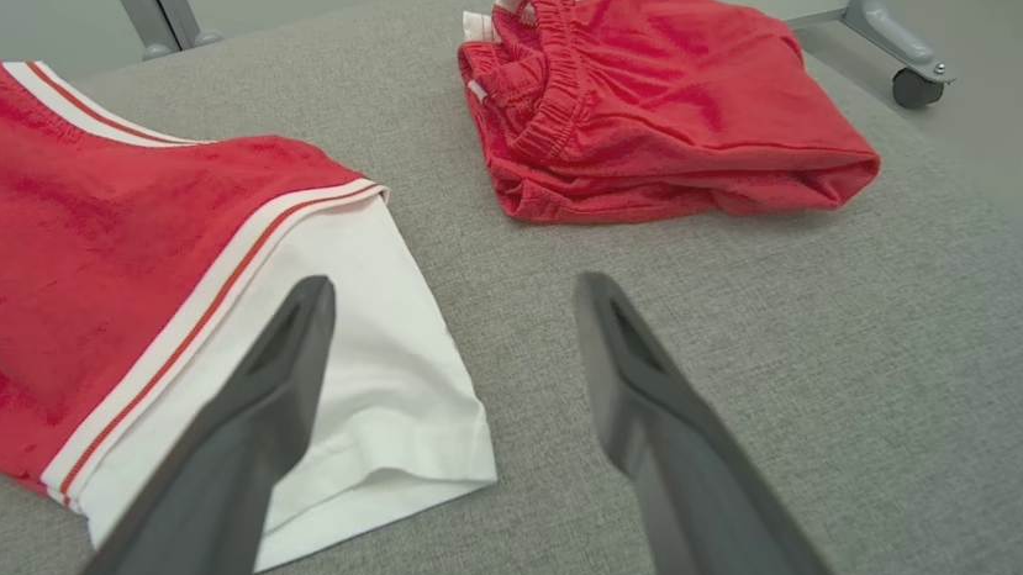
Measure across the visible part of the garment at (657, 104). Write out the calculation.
Physical size ≈ 16.2 cm
Endpoints: (468, 104), (832, 104)
Size in pixels = 832 − 468 = 364 px
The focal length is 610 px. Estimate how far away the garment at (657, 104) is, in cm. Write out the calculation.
Distance from the camera = focal length × physical size / size in pixels = 610 × 16.2 / 364 = 27.1 cm
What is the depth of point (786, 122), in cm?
23.7
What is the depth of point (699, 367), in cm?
21.6
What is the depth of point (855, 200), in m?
0.262
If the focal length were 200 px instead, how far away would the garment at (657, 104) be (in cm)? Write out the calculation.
Distance from the camera = focal length × physical size / size in pixels = 200 × 16.2 / 364 = 8.9 cm
